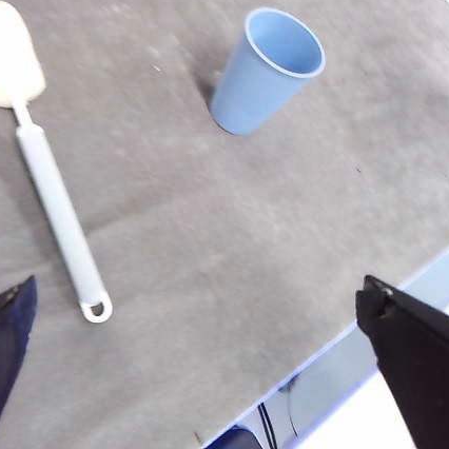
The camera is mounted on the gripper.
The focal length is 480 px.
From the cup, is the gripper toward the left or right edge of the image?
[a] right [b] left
b
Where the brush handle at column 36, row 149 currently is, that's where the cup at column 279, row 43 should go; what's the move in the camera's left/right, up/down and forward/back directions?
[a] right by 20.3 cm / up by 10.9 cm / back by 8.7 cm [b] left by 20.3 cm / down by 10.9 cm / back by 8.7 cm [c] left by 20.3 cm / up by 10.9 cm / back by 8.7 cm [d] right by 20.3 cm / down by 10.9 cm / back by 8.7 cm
b
